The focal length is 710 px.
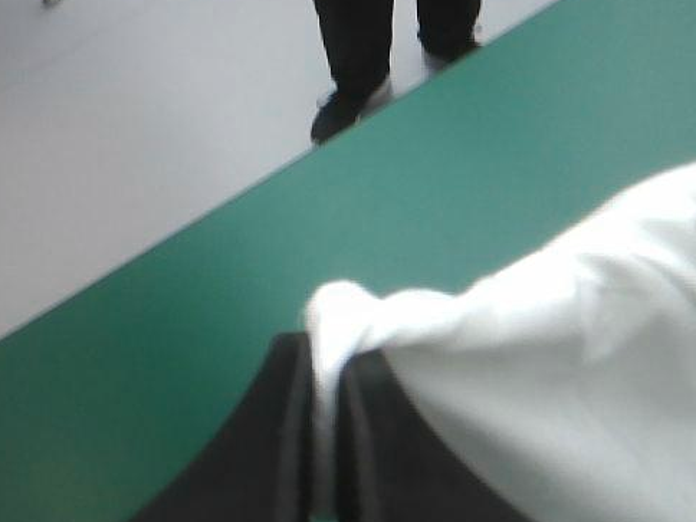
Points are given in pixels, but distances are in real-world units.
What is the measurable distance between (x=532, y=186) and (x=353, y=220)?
153 millimetres

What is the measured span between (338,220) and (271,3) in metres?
1.583

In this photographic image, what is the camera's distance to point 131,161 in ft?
5.983

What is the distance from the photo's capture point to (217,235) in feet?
2.121

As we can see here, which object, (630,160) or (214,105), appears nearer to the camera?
(630,160)

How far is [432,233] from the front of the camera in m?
0.590

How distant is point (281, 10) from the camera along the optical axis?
1986 millimetres

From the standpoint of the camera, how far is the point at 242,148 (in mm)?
1755

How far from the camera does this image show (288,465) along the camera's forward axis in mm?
80

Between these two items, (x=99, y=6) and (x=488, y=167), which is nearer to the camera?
(x=488, y=167)

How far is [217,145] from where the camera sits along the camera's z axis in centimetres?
177.9

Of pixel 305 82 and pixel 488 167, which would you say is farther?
pixel 305 82

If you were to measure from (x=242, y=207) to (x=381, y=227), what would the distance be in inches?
5.42

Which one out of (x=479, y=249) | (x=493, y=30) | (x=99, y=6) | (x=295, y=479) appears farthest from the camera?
(x=99, y=6)

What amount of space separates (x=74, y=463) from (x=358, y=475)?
0.550m

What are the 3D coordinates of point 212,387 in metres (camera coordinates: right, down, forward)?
(-0.107, 0.099, 0.568)

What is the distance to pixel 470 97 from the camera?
656 mm

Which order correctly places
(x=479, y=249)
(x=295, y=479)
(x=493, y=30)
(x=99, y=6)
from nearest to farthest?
(x=295, y=479) → (x=479, y=249) → (x=493, y=30) → (x=99, y=6)

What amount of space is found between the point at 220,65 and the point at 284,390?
1.945 m

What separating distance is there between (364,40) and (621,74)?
0.907m

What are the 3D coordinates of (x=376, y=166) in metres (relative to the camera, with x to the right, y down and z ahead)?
(0.026, -0.086, 0.641)

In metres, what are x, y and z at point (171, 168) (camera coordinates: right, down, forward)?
(-0.447, -0.233, 1.776)

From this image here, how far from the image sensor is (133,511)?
21.10 inches
